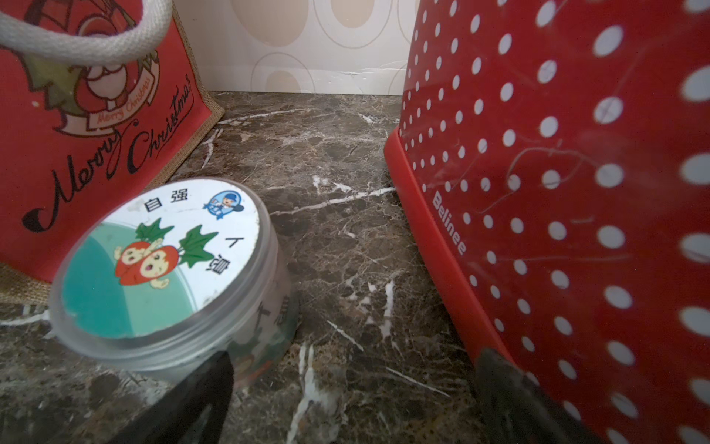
more distant: the spot at pixel (x=279, y=230) or the spot at pixel (x=131, y=305)	The spot at pixel (x=279, y=230)
the toaster @ (x=576, y=192) camera range	3.2 inches
camera-nearest of the spot at pixel (x=406, y=14) and the spot at pixel (x=522, y=396)	The spot at pixel (x=522, y=396)
real distance the spot at pixel (x=515, y=342) to the toaster @ (x=576, y=192)	2.9 inches
dist the spot at pixel (x=522, y=396) to the spot at pixel (x=131, y=305)	5.2 inches
the spot at pixel (x=279, y=230)–the spot at pixel (x=274, y=237) distance	4.1 inches
